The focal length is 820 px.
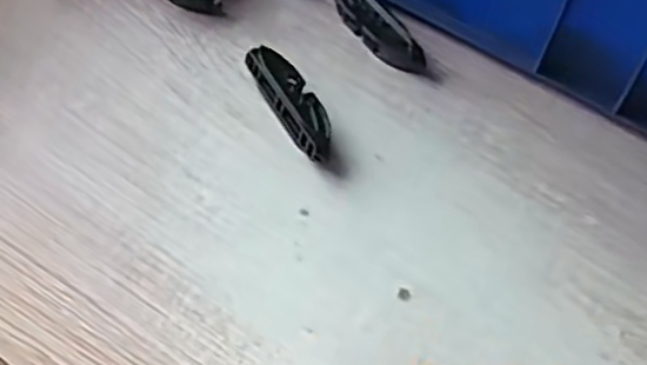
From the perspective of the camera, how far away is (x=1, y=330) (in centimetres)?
36.6

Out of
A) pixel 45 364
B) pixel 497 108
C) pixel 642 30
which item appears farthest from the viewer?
pixel 497 108

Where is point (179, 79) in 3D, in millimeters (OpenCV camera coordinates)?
(-80, -57, 455)

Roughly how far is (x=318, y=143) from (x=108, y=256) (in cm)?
12.0

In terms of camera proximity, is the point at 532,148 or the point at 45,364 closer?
the point at 45,364

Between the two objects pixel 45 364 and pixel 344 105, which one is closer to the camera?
pixel 45 364

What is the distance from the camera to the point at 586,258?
0.411 m

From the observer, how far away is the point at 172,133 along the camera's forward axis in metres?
0.434

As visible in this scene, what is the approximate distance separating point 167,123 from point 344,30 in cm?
12.3

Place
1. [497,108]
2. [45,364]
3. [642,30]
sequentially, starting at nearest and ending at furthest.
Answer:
[45,364] → [642,30] → [497,108]

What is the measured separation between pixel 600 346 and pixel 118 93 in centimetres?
27.9

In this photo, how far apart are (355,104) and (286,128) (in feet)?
0.142

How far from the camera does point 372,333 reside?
1.250 feet

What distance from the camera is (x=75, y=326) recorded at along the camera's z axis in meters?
0.369

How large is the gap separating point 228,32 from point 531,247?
0.703 feet

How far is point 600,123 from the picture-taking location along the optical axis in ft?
1.501

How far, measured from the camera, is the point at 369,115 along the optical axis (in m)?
0.450

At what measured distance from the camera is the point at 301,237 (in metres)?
0.407

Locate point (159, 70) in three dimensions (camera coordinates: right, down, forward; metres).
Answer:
(-0.092, -0.063, 0.457)

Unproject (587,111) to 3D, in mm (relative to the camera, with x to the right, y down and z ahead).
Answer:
(148, -40, 460)

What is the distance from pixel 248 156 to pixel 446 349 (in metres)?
0.143

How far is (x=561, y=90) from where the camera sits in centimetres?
46.5

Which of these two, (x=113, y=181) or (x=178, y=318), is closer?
(x=178, y=318)
